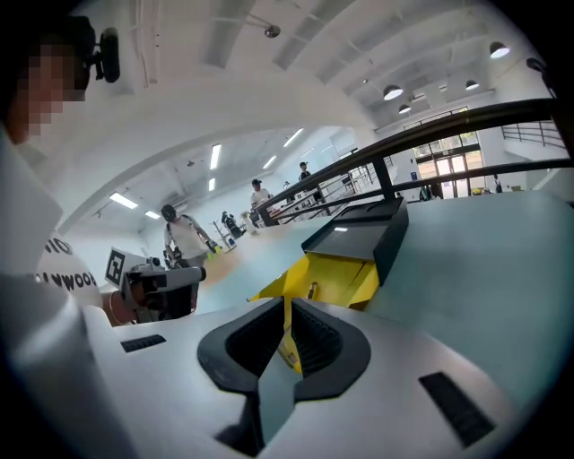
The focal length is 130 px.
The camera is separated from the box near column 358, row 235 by 29 cm.
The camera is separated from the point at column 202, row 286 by 70 cm.
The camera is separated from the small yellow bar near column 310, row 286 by 28 cm.
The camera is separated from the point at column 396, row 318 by 14 cm.
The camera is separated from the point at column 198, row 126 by 129 cm.
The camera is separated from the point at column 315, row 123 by 255 cm.
